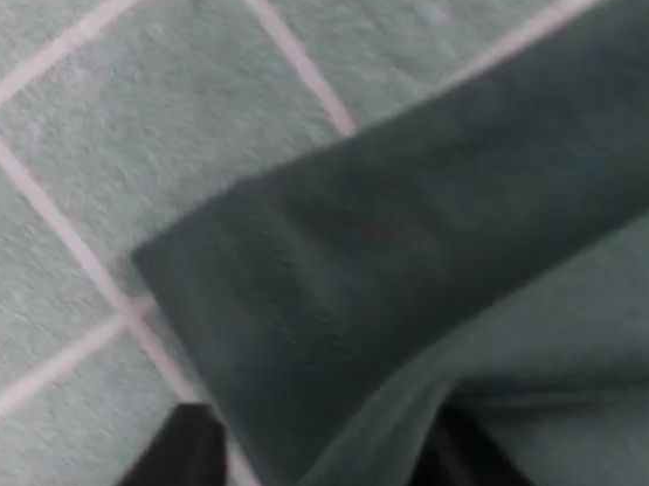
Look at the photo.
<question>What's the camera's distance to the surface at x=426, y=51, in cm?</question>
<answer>It's about 15.1 centimeters away.</answer>
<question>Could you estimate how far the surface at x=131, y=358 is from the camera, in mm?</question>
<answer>I'd estimate 172 millimeters.</answer>
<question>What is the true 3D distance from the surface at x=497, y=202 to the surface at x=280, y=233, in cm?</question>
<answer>Looks like 3.2 centimeters.</answer>
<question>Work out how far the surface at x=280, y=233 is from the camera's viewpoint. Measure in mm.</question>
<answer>Its depth is about 153 millimeters.</answer>
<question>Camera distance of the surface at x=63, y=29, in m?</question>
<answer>It's about 0.166 meters away.</answer>
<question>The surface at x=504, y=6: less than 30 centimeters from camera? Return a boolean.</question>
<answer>True</answer>
